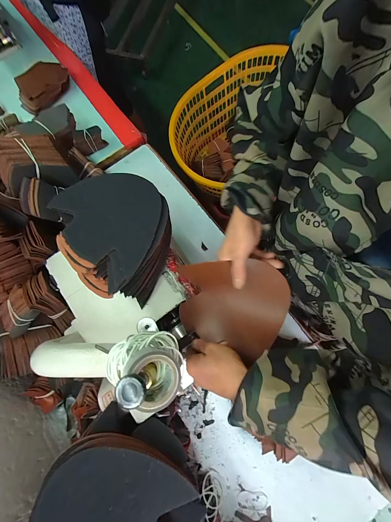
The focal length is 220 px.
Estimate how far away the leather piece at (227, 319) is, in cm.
36.2
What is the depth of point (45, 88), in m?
0.619
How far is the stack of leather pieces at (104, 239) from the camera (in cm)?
40.5
